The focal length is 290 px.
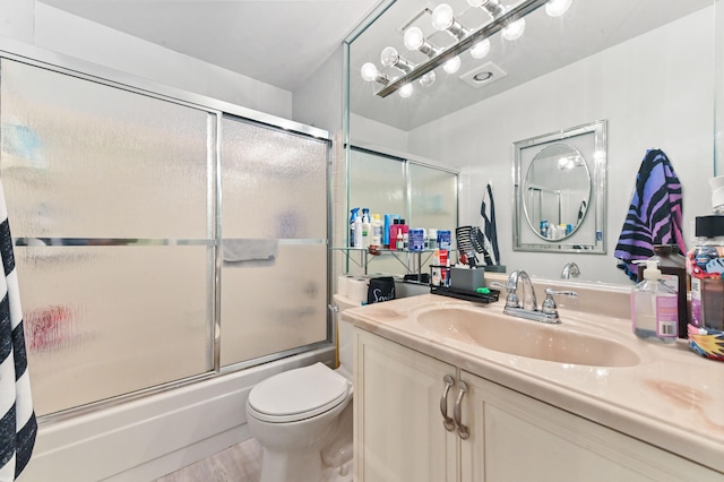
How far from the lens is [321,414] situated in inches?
45.9

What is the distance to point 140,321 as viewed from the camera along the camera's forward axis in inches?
56.2

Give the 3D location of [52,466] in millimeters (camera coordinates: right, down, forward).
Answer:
(-1237, 902, 1168)

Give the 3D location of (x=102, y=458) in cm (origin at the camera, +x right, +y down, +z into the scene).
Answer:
(-112, 94, 126)

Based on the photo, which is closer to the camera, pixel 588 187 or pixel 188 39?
pixel 588 187

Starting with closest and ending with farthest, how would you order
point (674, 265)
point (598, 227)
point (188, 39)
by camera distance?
1. point (674, 265)
2. point (598, 227)
3. point (188, 39)

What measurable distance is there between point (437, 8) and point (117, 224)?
1.77 metres

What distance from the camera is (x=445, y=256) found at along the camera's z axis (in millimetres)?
1369

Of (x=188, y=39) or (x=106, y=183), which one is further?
(x=188, y=39)

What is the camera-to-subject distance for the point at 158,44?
1.81 m

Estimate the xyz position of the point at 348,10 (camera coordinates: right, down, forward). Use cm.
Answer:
(-7, -125, 159)

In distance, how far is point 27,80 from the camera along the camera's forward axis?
118 centimetres

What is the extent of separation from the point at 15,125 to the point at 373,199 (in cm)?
159

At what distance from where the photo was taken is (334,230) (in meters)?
2.04

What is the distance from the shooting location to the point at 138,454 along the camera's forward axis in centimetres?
133

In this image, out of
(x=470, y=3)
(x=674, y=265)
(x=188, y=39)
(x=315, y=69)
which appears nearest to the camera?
(x=674, y=265)

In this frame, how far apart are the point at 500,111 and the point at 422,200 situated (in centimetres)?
52

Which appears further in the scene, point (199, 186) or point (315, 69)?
point (315, 69)

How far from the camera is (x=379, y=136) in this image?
5.60 ft

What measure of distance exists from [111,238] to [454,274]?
155 centimetres

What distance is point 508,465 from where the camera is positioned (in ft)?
1.89

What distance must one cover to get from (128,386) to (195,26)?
1941mm

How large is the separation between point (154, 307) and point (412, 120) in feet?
5.30
